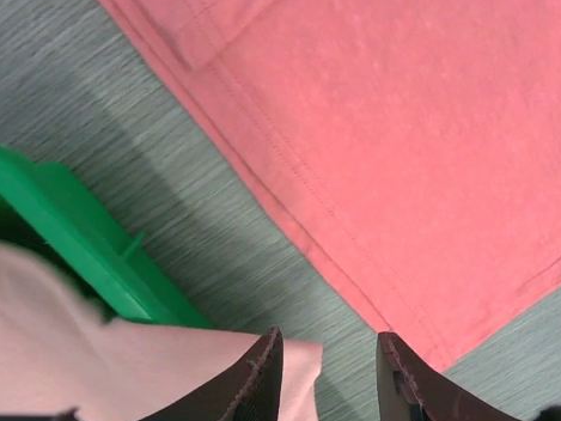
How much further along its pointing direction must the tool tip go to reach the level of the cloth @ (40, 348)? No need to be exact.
Looks like 4 cm.
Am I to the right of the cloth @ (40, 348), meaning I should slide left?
Yes.
